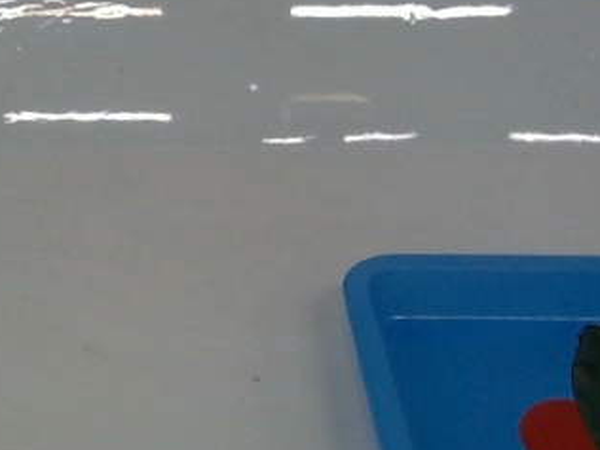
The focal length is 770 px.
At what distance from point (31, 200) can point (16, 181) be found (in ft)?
0.11

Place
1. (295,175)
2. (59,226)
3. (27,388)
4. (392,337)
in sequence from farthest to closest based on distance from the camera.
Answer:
1. (295,175)
2. (59,226)
3. (392,337)
4. (27,388)

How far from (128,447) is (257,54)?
372 millimetres

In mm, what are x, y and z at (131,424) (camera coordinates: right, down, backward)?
(-82, 97, -373)

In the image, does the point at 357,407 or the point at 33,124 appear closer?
the point at 357,407

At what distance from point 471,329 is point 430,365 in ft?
0.14

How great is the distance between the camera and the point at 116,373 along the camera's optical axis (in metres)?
0.40

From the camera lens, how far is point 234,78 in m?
0.64

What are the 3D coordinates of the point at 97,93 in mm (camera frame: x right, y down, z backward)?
(-168, -109, -621)

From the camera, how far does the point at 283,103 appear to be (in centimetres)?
64.6

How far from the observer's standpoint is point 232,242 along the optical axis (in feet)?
1.69

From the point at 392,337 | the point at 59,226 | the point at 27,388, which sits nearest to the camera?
the point at 27,388

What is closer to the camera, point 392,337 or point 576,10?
point 392,337

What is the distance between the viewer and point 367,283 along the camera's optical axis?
0.43 meters

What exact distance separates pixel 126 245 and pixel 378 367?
0.21 m

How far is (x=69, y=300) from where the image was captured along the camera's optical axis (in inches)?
17.70

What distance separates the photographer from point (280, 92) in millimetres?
644

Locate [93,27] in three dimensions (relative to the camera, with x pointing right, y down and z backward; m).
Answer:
(-0.169, -0.163, -0.610)

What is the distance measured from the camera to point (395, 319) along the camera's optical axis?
0.45m

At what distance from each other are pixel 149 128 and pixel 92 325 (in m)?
0.24

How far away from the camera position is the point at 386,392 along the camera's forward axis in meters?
0.36

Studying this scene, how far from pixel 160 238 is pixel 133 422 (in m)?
0.17
